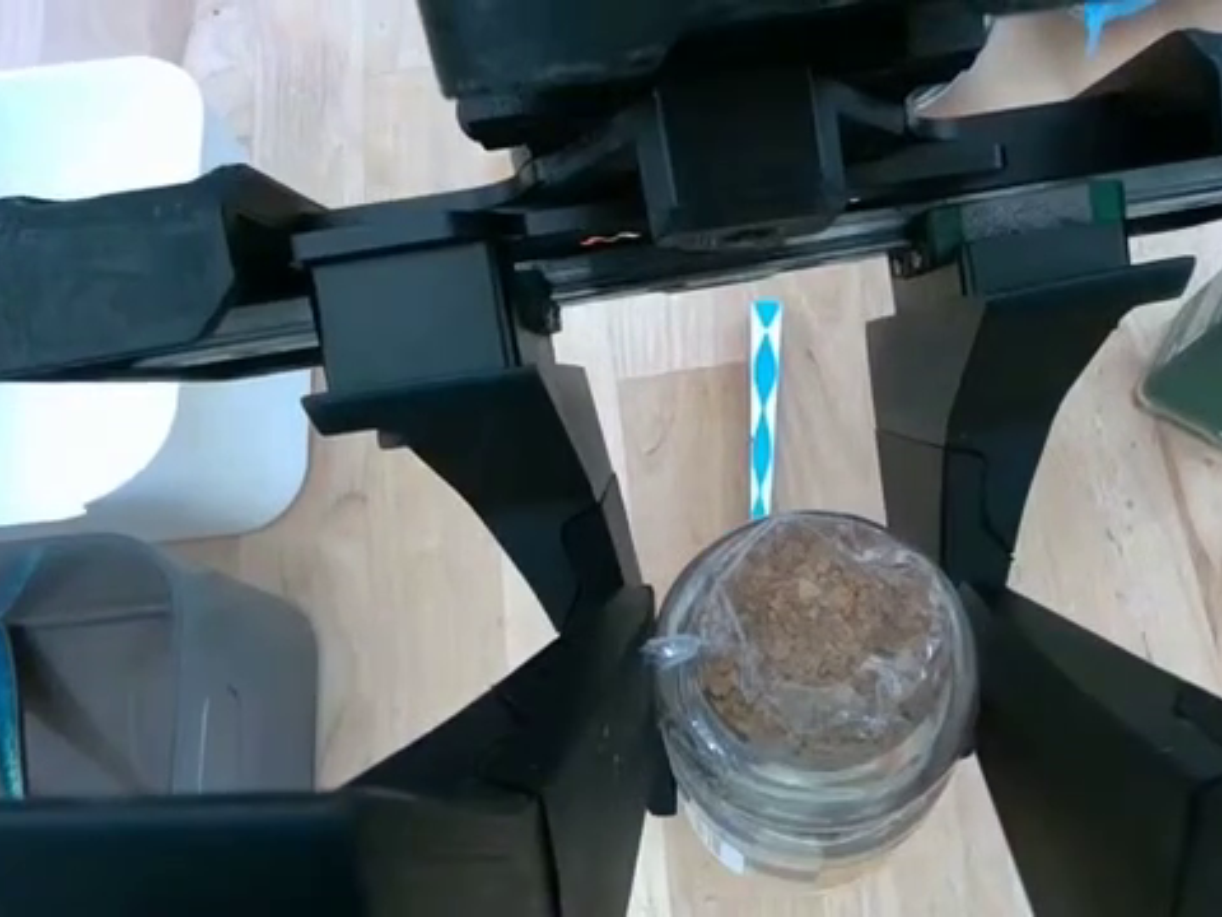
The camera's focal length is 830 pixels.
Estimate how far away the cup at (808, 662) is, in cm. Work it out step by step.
Real span ≈ 4.3 cm
Endpoints: (761, 519), (873, 855)
Span in the image = √((873 - 761)² + (855 - 519)²) = 354 px
Depth = focal length · real span / span in the image = 830 · 4.3 / 354 = 10.1 cm
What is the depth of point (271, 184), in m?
0.10
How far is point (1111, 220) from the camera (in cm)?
10.5
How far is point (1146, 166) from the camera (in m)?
0.11
